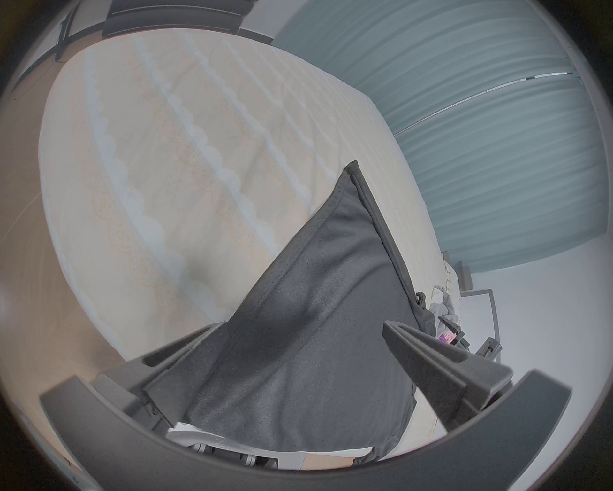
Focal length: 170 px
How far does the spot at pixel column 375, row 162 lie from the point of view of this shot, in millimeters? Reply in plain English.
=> The camera sees the spot at pixel column 375, row 162 at a depth of 432 mm.
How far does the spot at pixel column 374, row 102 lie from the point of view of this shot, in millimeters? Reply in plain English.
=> The estimated depth of the spot at pixel column 374, row 102 from the camera is 1065 mm.
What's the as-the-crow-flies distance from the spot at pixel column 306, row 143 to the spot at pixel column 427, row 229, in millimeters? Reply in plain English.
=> The spot at pixel column 306, row 143 and the spot at pixel column 427, row 229 sit about 988 mm from each other.
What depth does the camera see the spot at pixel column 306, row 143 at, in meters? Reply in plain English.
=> From the viewpoint of this photo, the spot at pixel column 306, row 143 is 0.227 m away.
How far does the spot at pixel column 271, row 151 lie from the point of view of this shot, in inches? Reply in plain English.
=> The distance from the camera to the spot at pixel column 271, row 151 is 7.0 in.
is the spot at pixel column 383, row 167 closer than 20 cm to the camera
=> No
